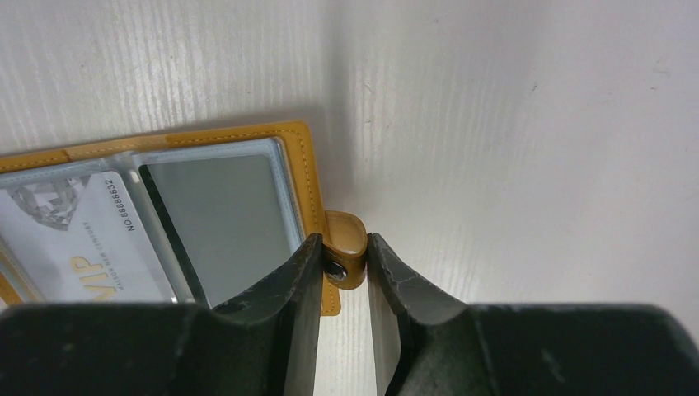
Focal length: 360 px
What is the depth value of the surface at (398,90) (inches)? Tell me briefly. -> I'd estimate 6.0 inches.
Hey, which is nearer the camera, the surface at (212,80) or the surface at (662,133)? Tell me briefly. -> It's the surface at (212,80).
Is the surface at (524,66) less than 4 inches from the camera? -> No
how far is the surface at (347,139) from the surface at (146,272) in real life
Measure in inches. Tell me briefly. -> I get 4.5 inches.
